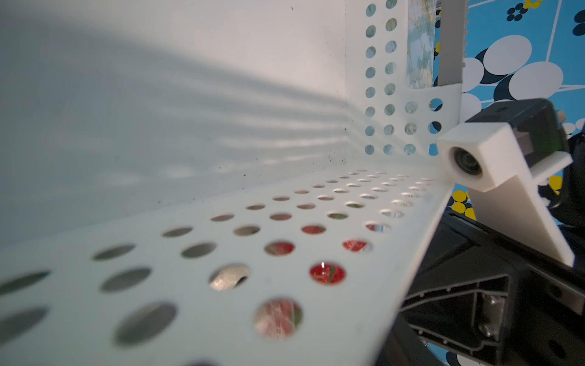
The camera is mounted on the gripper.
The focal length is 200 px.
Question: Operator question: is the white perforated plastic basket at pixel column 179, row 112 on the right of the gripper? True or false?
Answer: False.

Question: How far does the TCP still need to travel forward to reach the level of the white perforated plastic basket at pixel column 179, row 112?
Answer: 3.7 centimetres.

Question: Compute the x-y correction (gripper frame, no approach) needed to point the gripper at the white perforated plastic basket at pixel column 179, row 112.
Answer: Left 5.8 centimetres; up 6.8 centimetres.

